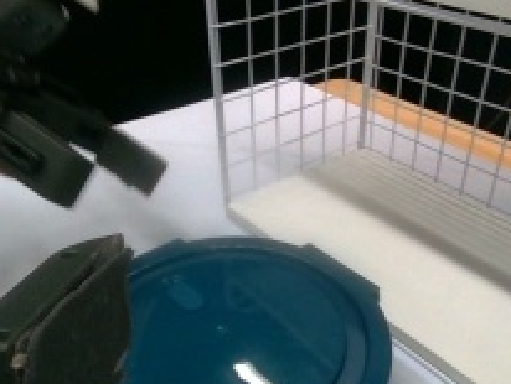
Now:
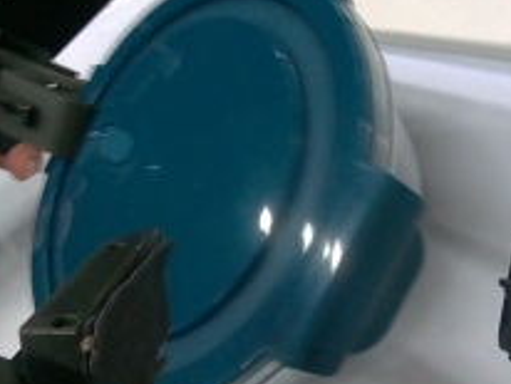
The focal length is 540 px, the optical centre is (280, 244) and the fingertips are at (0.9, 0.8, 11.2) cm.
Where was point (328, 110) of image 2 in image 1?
[360, 361]
